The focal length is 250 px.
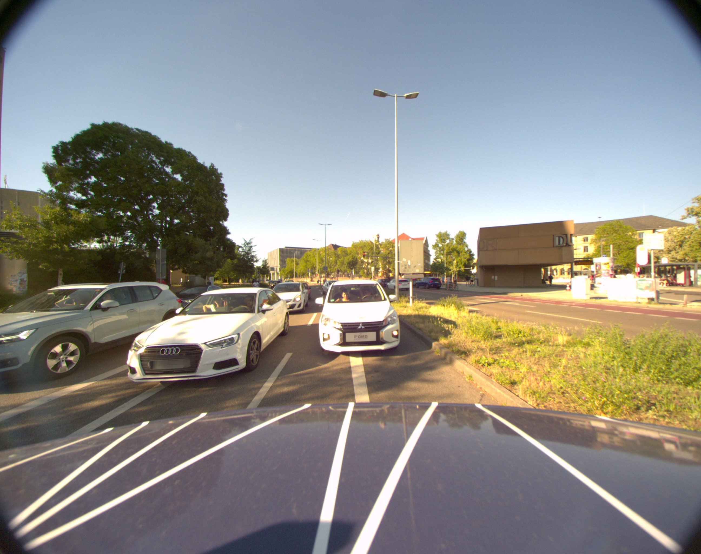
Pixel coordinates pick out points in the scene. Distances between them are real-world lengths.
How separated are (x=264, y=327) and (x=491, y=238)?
105 feet

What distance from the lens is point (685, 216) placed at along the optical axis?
5703cm

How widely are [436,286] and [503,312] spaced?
20123mm

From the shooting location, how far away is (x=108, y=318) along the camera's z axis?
5136 millimetres

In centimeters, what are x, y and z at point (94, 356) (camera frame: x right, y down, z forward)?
(-499, 148, 477)

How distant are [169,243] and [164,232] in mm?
1821

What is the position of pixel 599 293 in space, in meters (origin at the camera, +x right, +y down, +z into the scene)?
(19.09, 1.08, 19.01)

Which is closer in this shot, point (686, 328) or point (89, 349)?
point (89, 349)

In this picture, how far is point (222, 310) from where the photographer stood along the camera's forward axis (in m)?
5.48

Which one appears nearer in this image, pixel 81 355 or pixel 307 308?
pixel 81 355

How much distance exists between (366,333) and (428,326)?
3.79 metres

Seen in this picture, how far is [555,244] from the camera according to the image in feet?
90.1

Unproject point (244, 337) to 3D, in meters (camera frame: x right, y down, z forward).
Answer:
(-1.79, 0.97, 4.11)

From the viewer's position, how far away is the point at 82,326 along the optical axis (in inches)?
181

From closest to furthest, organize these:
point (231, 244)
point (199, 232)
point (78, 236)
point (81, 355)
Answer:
point (81, 355), point (78, 236), point (199, 232), point (231, 244)

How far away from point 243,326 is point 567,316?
11.9 metres

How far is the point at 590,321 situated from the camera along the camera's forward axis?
342 inches

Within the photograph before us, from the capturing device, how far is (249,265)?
3193cm

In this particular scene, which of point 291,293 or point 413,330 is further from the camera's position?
point 291,293

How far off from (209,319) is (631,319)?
543 inches

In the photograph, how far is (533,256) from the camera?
28375 mm

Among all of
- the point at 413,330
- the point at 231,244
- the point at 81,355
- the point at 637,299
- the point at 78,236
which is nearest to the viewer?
the point at 81,355

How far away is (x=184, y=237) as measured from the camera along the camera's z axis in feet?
84.9
